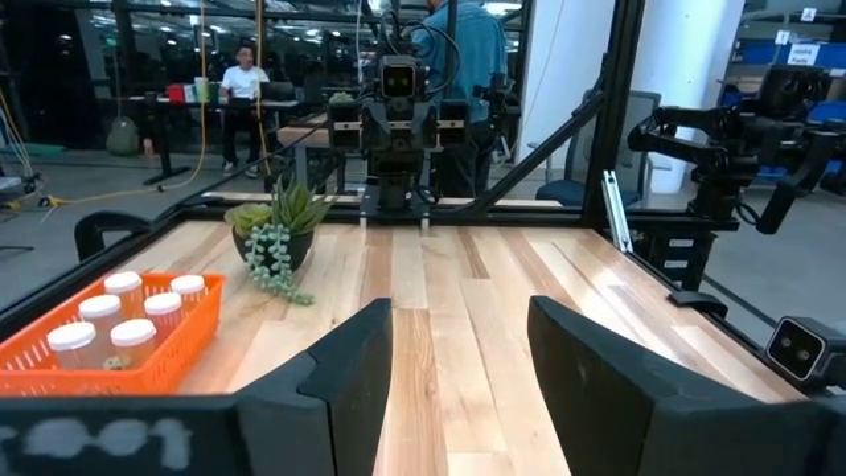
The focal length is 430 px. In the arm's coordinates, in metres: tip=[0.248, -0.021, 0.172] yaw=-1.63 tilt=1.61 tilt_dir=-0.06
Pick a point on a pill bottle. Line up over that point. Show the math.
Pill bottle: pixel (134, 332)
Going straight down, the gripper lands: below the image
Offset right in the image ≈ -0.229 m
Offset up in the image ≈ 0.188 m
Image right, in the arm's axes = (cos(yaw), sin(yaw)) = (cos(-1.63), sin(-1.63)) = (-0.059, -0.998)
Image up, in the arm's axes = (-sin(yaw), cos(yaw)) = (0.998, -0.059)
Move = offset right · image right + offset up · image up = -0.229 · (-0.059, -0.998) + 0.188 · (0.998, -0.059) = (0.201, 0.217) m
Goal = tip + move = (0.248, -0.021) + (0.201, 0.217) = (0.449, 0.196) m
Distance to move = √(0.201² + 0.217²) = 0.296 m
Lined up before moving (within 0.02 m)? 0.296 ≥ 0.02, so no
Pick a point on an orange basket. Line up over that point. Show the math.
Orange basket: pixel (33, 377)
Going straight down, the gripper lands: below the image
Offset right in the image ≈ -0.263 m
Offset up in the image ≈ 0.139 m
Image right, in the arm's axes = (cos(yaw), sin(yaw)) = (cos(-1.63), sin(-1.63)) = (-0.059, -0.998)
Image up, in the arm's axes = (-sin(yaw), cos(yaw)) = (0.998, -0.059)
Move = offset right · image right + offset up · image up = -0.263 · (-0.059, -0.998) + 0.139 · (0.998, -0.059) = (0.154, 0.254) m
Goal = tip + move = (0.248, -0.021) + (0.154, 0.254) = (0.402, 0.233) m
Distance to move = √(0.154² + 0.254²) = 0.297 m
Lined up before moving (within 0.02 m)? 0.297 ≥ 0.02, so no
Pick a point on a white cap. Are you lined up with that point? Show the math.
White cap: pixel (72, 336)
Going straight down, the gripper lands: below the image
Offset right in the image ≈ -0.257 m
Offset up in the image ≈ 0.166 m
Image right, in the arm's axes = (cos(yaw), sin(yaw)) = (cos(-1.63), sin(-1.63)) = (-0.059, -0.998)
Image up, in the arm's axes = (-sin(yaw), cos(yaw)) = (0.998, -0.059)
Move = offset right · image right + offset up · image up = -0.257 · (-0.059, -0.998) + 0.166 · (0.998, -0.059) = (0.181, 0.247) m
Goal = tip + move = (0.248, -0.021) + (0.181, 0.247) = (0.429, 0.226) m
Distance to move = √(0.181² + 0.247²) = 0.306 m
Lined up (within 0.02 m)? 0.306 ≥ 0.02, so no
